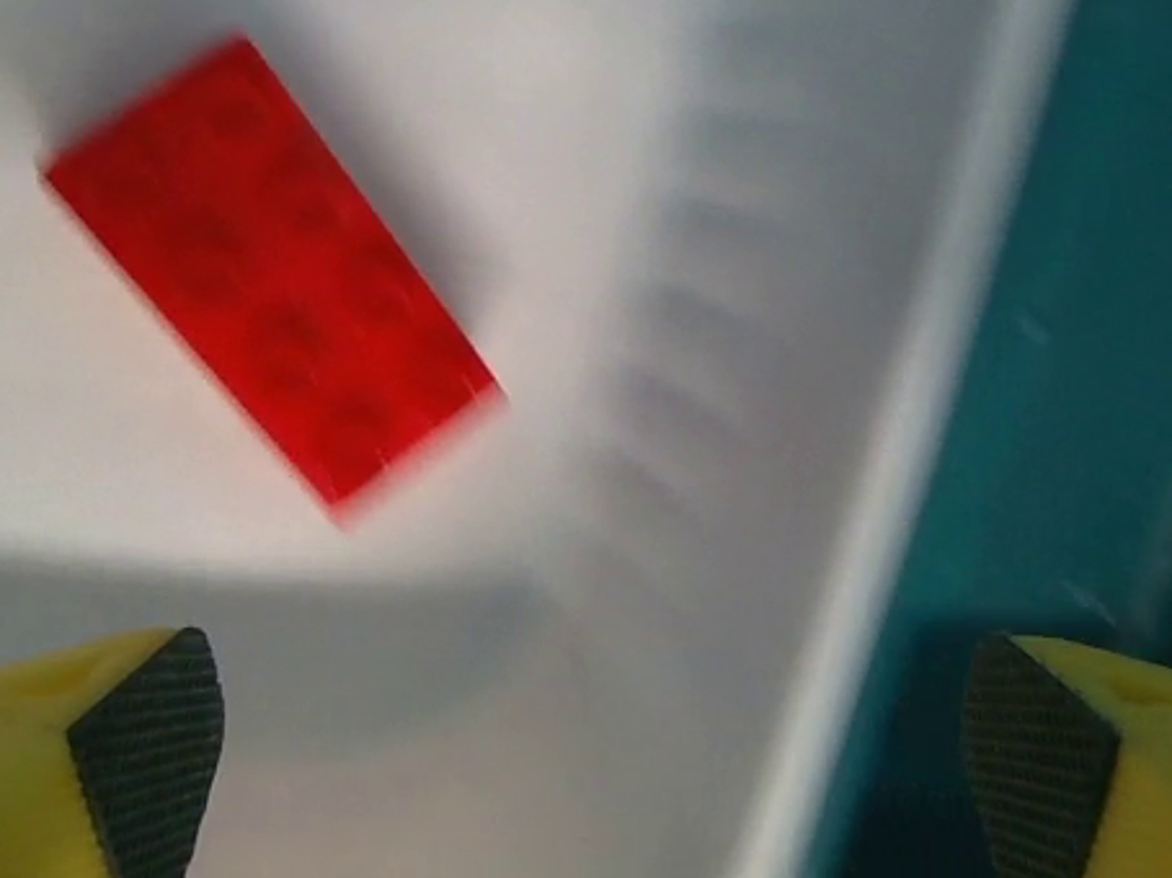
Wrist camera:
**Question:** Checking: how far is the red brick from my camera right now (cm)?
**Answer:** I'd say 13.5 cm.

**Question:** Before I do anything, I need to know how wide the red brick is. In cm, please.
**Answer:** About 3.1 cm.

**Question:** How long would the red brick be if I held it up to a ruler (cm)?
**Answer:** It's 6.1 cm long.

